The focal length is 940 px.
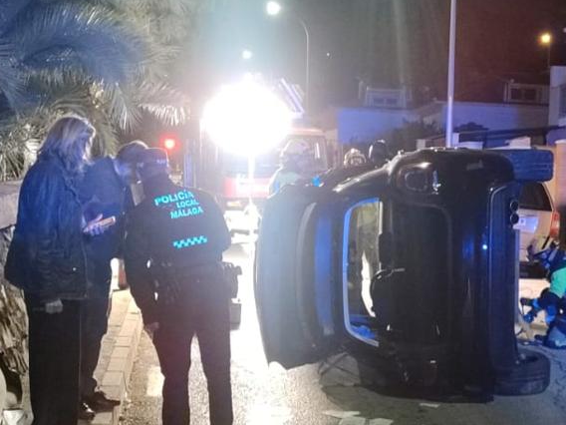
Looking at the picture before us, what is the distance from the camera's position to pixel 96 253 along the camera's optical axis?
6.47 metres

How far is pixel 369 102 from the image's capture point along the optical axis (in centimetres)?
6058

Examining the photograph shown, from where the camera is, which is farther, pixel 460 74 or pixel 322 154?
pixel 460 74

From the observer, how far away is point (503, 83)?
49.7 metres

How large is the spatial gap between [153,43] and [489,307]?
607 centimetres

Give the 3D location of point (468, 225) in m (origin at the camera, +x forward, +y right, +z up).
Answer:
(6.15, 1.21, -0.09)

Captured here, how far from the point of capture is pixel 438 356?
630 cm

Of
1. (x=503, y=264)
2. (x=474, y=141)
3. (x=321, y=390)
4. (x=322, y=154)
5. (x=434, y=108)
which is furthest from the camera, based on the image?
(x=434, y=108)

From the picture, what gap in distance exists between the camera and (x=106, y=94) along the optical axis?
1097 centimetres

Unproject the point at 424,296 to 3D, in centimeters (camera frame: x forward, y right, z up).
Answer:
(657, 99, -59)

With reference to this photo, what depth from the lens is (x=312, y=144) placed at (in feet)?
67.7

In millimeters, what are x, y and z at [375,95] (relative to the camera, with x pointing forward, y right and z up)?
(60873, 5880, 7453)

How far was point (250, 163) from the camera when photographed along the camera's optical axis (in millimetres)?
21143

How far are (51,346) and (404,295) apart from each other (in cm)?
253

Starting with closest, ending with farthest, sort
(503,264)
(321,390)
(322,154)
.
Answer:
(503,264) → (321,390) → (322,154)

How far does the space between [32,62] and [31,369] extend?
4286 millimetres

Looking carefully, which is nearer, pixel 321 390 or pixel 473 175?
pixel 473 175

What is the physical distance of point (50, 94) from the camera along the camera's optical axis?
10568 mm

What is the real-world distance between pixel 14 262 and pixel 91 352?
4.60 ft

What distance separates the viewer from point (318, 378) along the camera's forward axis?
337 inches

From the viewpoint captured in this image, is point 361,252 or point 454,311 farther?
point 361,252

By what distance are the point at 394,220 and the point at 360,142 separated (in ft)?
130

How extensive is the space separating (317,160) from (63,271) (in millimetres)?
9568
